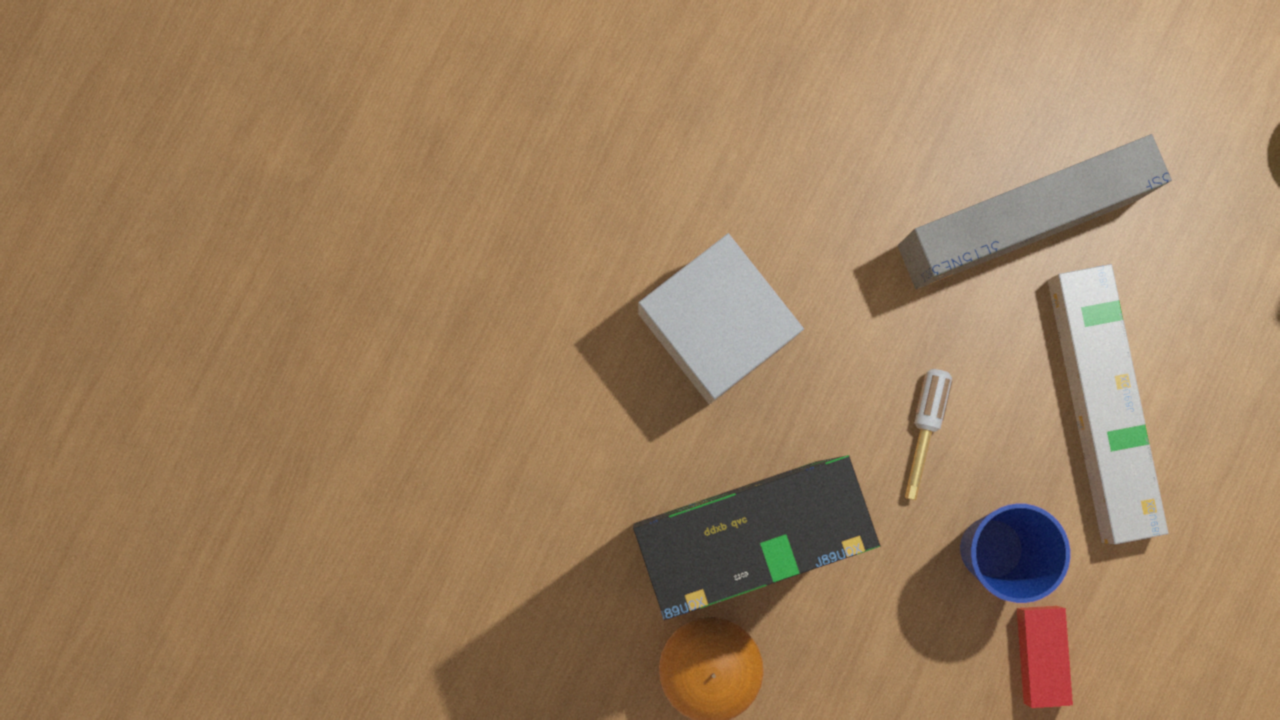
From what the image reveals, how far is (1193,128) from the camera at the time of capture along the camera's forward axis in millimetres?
1355

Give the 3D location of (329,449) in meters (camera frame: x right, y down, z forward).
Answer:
(-0.233, 0.067, 1.336)

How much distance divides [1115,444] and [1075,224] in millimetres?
168

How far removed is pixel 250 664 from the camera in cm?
132.4

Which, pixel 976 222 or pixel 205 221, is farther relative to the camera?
pixel 205 221

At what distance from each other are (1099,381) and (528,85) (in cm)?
48.1

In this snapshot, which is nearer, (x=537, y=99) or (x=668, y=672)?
(x=668, y=672)

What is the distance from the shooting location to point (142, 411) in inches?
52.68

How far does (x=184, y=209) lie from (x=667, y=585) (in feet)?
1.648

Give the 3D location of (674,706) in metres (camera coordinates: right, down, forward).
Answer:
(0.025, 0.249, 1.280)

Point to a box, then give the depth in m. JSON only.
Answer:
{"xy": [719, 319], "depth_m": 1.261}

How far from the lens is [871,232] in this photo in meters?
1.349

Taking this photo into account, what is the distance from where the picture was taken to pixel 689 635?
1.270 m

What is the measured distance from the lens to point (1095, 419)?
51.21 inches

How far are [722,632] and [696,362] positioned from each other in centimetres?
19.4

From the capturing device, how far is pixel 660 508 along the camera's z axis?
1333 mm

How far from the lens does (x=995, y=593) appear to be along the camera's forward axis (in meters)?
1.229
